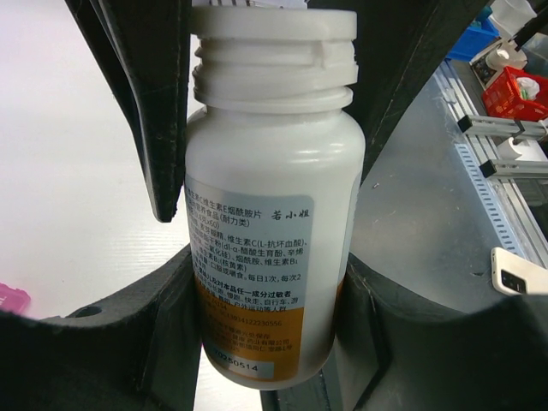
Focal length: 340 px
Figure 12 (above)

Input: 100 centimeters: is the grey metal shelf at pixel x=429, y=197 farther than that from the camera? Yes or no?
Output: No.
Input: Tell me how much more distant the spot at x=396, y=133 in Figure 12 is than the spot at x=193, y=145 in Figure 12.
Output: Approx. 56.5 centimeters.
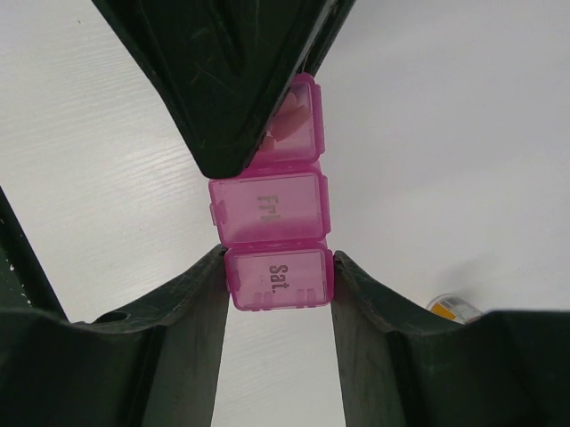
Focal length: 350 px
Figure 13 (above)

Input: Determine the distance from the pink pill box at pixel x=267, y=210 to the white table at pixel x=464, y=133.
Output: Approx. 27.7 centimeters.
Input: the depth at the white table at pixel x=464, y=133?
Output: Approx. 32.2 centimeters.
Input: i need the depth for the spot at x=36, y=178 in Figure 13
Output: Approx. 26.7 centimeters.
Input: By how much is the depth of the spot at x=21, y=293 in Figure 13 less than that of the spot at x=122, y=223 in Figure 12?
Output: 12.2 centimeters.
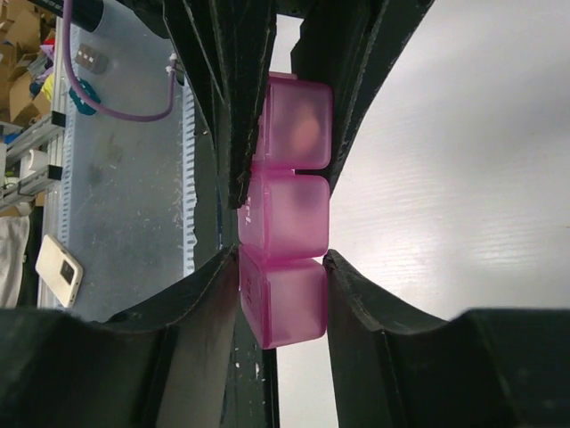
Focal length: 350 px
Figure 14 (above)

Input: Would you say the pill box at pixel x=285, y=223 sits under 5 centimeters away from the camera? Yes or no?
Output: No.
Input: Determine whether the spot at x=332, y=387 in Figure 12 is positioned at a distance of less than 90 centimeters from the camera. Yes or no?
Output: Yes.
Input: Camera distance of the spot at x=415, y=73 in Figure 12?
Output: Approx. 8.8 centimeters.
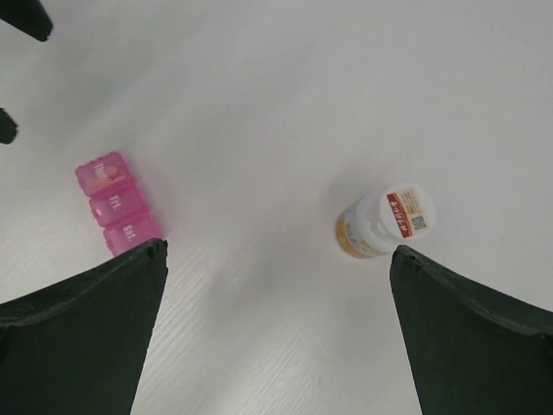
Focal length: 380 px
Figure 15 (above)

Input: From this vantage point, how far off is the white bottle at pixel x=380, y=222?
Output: Approx. 24.6 centimeters.
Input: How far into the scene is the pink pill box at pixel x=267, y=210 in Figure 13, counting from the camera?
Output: Approx. 11.9 centimeters.
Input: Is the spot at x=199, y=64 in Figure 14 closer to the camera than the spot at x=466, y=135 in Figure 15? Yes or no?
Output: Yes.
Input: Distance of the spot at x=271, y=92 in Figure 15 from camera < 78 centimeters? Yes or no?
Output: Yes.
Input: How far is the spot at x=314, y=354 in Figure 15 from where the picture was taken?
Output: Approx. 32.7 centimeters.
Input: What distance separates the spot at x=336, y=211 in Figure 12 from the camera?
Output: Approx. 8.4 centimeters.
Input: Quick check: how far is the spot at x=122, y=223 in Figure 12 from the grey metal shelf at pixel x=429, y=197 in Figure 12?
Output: Approx. 49.8 centimeters.
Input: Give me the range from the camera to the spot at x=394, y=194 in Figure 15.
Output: Approx. 24.8 centimeters.
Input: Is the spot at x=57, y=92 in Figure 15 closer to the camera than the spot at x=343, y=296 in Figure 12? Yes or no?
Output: No.
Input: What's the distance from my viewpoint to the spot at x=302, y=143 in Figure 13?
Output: Approx. 11.1 centimeters.
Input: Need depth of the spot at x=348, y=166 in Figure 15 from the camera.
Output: Approx. 36.2 centimeters.
